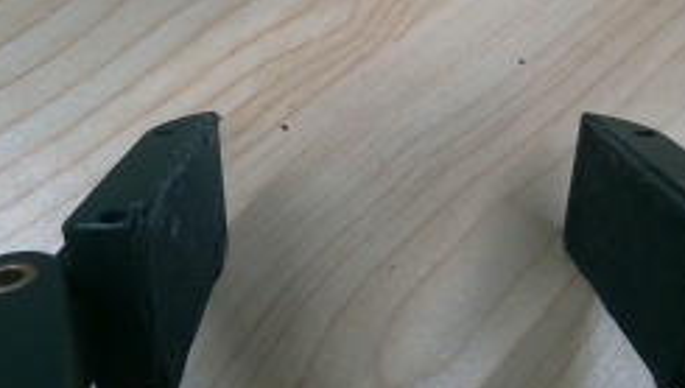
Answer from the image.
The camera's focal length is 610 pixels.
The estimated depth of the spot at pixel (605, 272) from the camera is 8.6 centimeters.
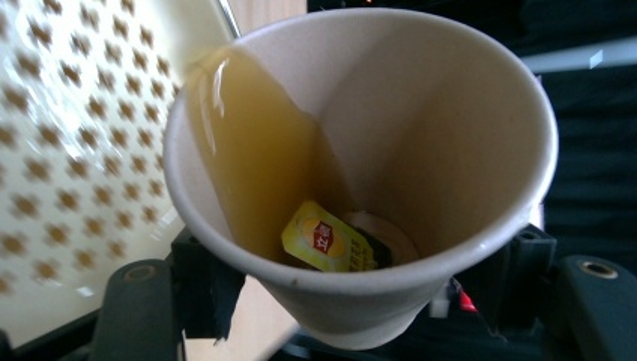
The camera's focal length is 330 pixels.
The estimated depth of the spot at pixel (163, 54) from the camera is 26.1 centimeters.
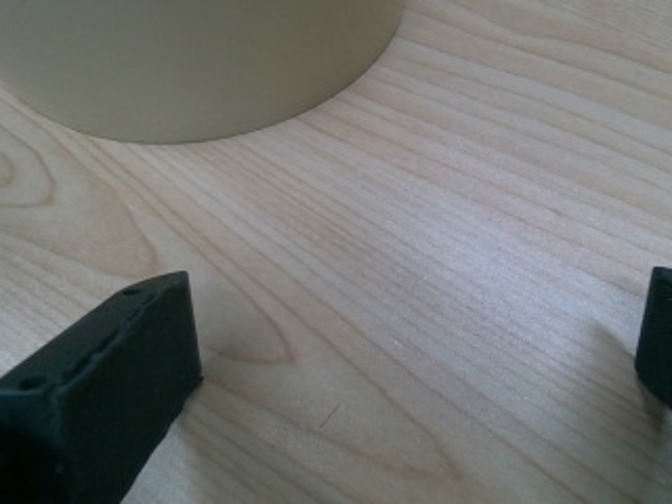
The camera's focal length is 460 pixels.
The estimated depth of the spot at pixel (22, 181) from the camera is 12.6 centimeters.
